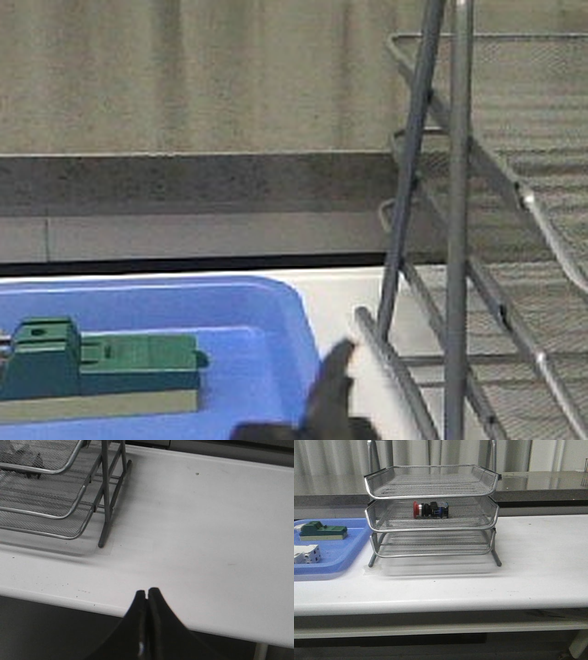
(1) So how far is the surface at (115, 182) from the surface at (572, 412) (mm)?
Solution: approx. 429 mm
(2) The surface at (518, 205) is how far from the surface at (163, 328) (mm)?
Solution: approx. 323 mm
(3) Where along the depth axis is the surface at (508, 186), counting from the camera (mm)?
Solution: approx. 431 mm
